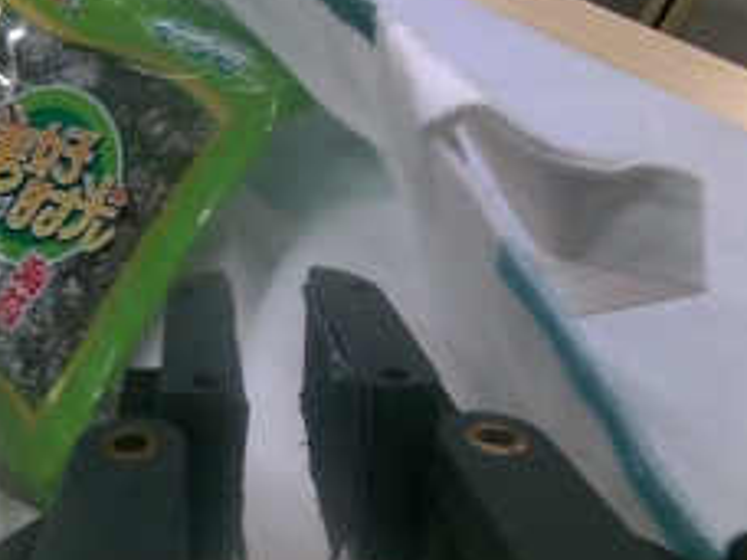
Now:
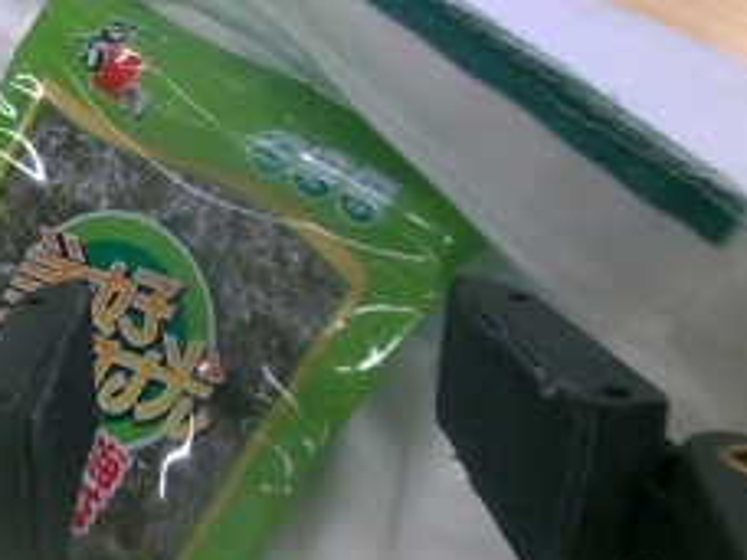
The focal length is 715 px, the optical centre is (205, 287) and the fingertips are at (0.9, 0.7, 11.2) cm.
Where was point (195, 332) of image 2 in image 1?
[108, 170]
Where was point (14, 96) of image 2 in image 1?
out of view
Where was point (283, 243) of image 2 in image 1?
[174, 97]
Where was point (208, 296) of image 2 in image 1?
[118, 142]
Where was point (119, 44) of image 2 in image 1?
out of view
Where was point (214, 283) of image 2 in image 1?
[124, 132]
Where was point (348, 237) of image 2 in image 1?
[218, 86]
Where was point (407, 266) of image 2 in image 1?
[260, 105]
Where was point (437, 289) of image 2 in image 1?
[280, 121]
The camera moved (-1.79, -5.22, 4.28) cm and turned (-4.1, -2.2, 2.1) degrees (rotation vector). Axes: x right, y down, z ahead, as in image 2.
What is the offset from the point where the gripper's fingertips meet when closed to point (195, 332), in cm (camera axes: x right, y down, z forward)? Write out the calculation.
In image 1: (108, 170)
Lens distortion: small
With the camera's turn undone = (108, 170) rotated by (4.1, 2.2, -2.1) degrees = (129, 121)
Shift in y = 121 - 332 = -211 px
Pixels from centre = 121 - 287 = -166 px
Depth = (focal length * move down - pixels from centre * move ahead) / shift = (715 * (-5.22) - (-166) * 4.28) / (-211) = (-3732.3 - (-710.48)) / (-211) = -3021.82 / (-211) = 14.3 cm
Right of the camera = (x - centre x) * depth / focal length = (195 - 205) * 14.3 / 715 = -0.2 cm
Down from the camera = (y - centre y) * depth / focal length = (332 - 287) * 14.3 / 715 = 0.9 cm
From the fingertips = (right, down, depth) - fingertips = (-0.2, 0.9, 14.3) - (0.9, 0.7, 11.2) = (-1.1, 0.2, 3.1) cm
Between the fingers? no
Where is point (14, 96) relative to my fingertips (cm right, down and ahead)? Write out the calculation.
In image 1: out of view, so can't triangulate
Depth ≈ 15.8 cm
Right of the camera = (x - centre x) * depth / focal length = (14 - 205) * 15.8 / 715 = -4.2 cm
Down from the camera = (y - centre y) * depth / focal length = (96 - 287) * 15.8 / 715 = -4.2 cm
From the fingertips = (right, down, depth) - fingertips = (-4.2, -4.2, 15.8) - (0.9, 0.7, 11.2) = (-5.1, -4.9, 4.6) cm
Between the fingers? no
